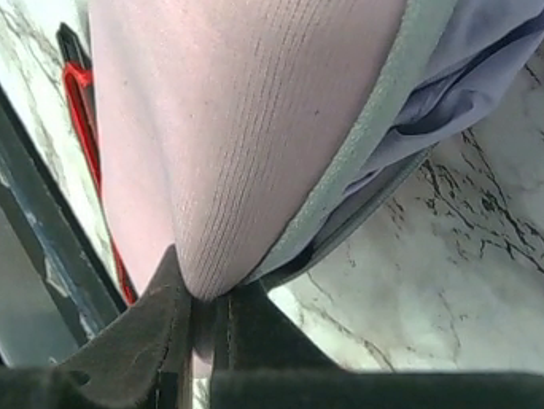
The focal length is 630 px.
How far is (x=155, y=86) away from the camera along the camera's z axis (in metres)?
0.100

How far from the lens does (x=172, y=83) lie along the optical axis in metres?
0.094

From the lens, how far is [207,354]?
0.105m

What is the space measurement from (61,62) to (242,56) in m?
0.254

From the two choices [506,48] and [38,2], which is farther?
[38,2]

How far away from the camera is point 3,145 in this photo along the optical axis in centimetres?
45.3

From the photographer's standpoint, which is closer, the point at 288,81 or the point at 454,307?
the point at 288,81

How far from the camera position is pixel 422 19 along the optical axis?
7.8 centimetres

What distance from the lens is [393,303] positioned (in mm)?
191

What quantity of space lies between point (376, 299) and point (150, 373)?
0.427 feet

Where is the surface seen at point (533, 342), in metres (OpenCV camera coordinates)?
(0.064, 0.034, 0.158)

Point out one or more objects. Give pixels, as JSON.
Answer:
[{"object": "pink mesh", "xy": [237, 29]}]

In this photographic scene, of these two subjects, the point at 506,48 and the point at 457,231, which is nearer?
the point at 506,48

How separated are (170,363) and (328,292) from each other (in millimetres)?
138

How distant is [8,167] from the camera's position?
0.461 m

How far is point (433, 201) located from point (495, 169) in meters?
0.022

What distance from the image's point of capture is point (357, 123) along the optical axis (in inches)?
3.41

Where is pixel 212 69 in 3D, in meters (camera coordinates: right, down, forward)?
(-0.008, -0.019, 0.087)
